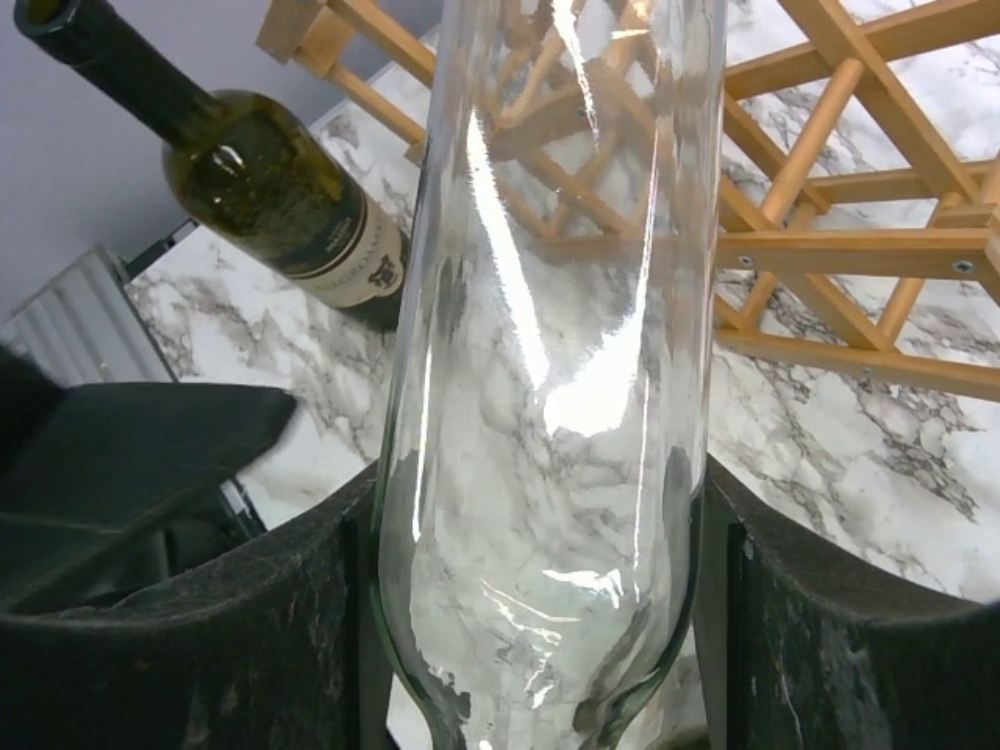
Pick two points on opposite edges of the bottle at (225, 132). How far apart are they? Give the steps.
Physical span ≈ 6.6 cm
Edge pixels: (180, 204), (252, 92)
Span in the image = √((252 - 180)² + (204 - 92)²) = 133 px
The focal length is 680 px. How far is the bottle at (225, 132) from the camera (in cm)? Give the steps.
Distance = focal length × physical span / span in the image = 680 × 6.6 / 133 = 33.7 cm
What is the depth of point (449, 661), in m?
0.107
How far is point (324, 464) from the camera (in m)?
0.497
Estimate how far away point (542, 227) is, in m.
0.118
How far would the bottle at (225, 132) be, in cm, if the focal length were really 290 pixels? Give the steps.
Distance = focal length × physical span / span in the image = 290 × 6.6 / 133 = 14.4 cm
